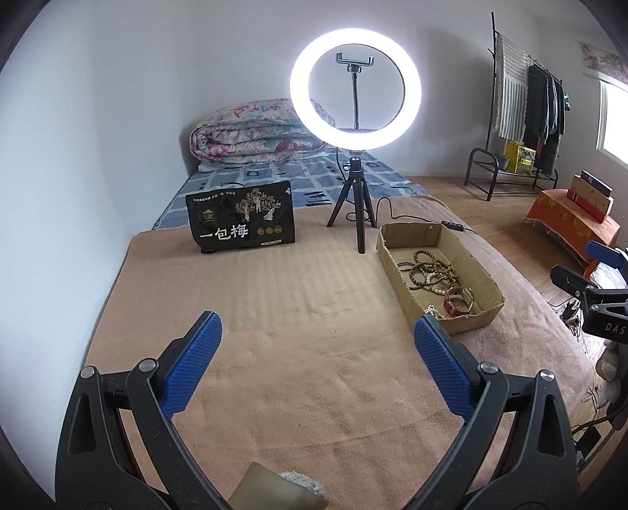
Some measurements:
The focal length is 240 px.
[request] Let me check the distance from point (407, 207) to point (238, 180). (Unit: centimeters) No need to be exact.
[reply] 69 centimeters
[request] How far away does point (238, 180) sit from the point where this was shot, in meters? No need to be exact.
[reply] 0.97 meters
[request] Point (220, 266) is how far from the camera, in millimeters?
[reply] 496 millimeters
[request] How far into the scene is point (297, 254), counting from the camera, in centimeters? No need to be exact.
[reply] 53 centimeters
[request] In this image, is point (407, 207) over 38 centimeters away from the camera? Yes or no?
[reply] Yes
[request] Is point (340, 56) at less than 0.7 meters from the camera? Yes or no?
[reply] Yes
